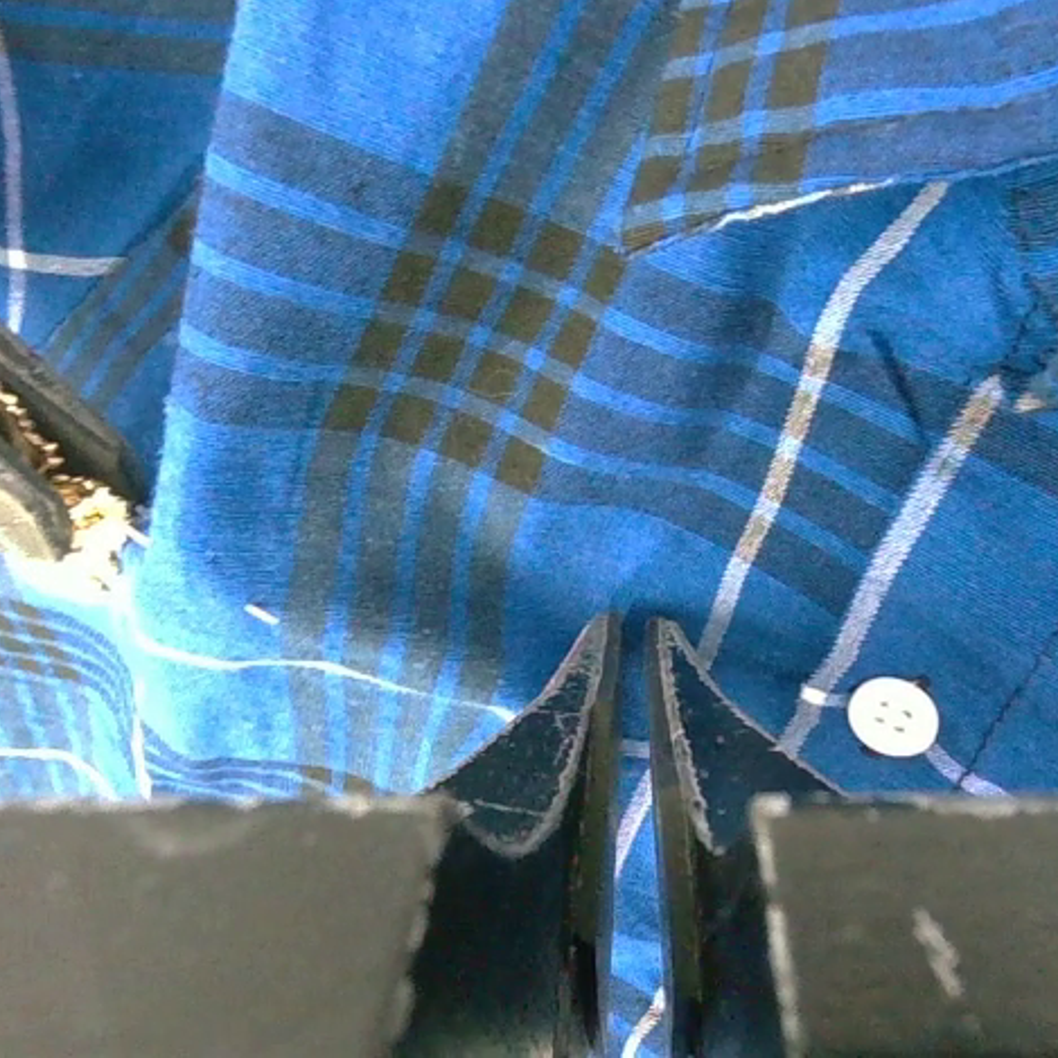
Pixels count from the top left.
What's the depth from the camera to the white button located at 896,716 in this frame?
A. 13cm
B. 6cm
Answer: A
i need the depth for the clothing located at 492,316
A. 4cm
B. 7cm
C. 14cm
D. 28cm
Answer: C
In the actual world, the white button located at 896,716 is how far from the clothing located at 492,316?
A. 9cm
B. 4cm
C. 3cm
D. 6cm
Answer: A
